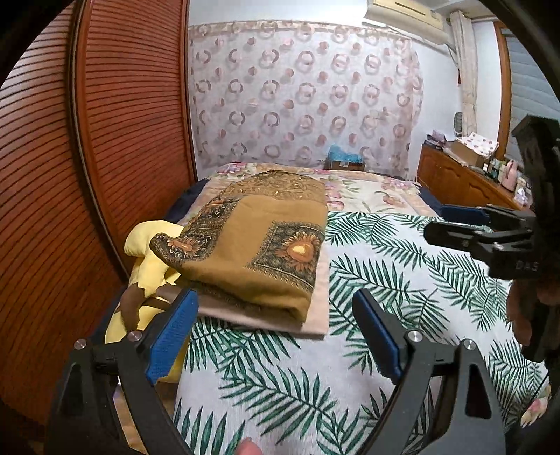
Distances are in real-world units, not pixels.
Between the spot at 190,237 and the spot at 399,79, the distance is 218.1 centimeters.
The distance from the spot at 201,245 to the spot at 356,231 is 25.9 centimeters.
The distance from the spot at 271,274 to the spot at 125,226 is 66.8 centimeters.
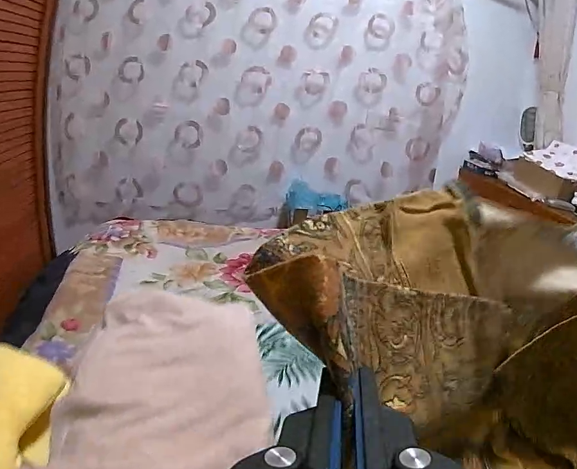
Between the spot at 161,421 and the spot at 154,395, the distance is 2.7 centimeters.
The distance from the spot at 118,190 to the spot at 24,191 is 105.5 centimeters.
The distance from the spot at 42,418 to the spot at 139,116 is 177.4 centimeters.
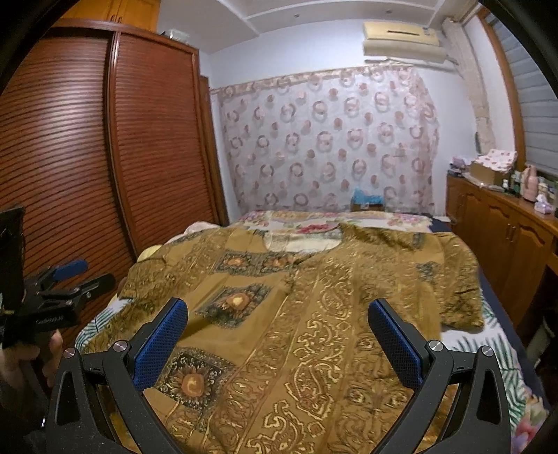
Between the spot at 349,152 and the spot at 323,338, the distance is 195.8 centimeters.
The distance from the spot at 94,257 to the spot at 208,213 is 83.8 centimeters.
The distance from the spot at 184,361 to the spot at 288,177 is 208.9 centimeters.
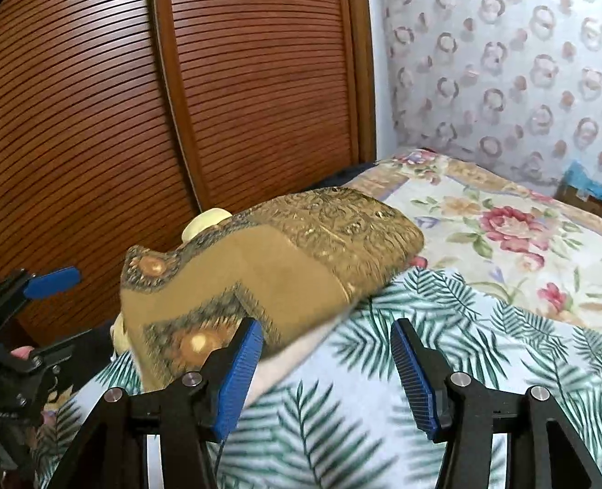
Between the spot at 441,258 and the spot at 517,299, the distance is 21.0 centimeters.
The distance from the spot at 213,156 to the spot at 438,30 is 152.9 centimeters.
The distance from the spot at 195,47 to the spot at 128,406 is 74.2 centimeters.
